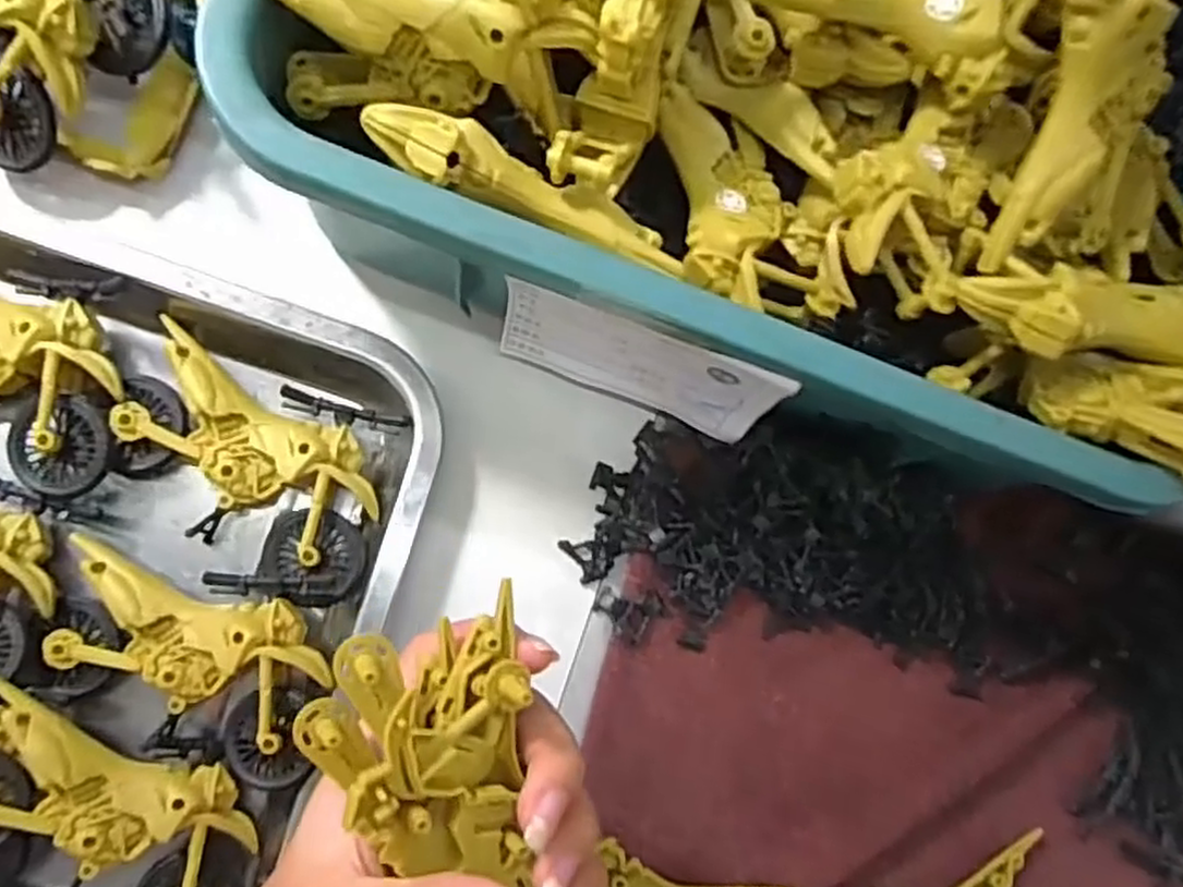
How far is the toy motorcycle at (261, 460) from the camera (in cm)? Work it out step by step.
Edges: (109, 414), (363, 568)
Real size ≈ 11.6 cm
Size in pixels = √((363 − 109)² + (568 − 414)²) = 297 px
Focal length ≈ 820 px
Depth = focal length × real size / size in pixels = 820 × 11.6 / 297 = 32.0 cm
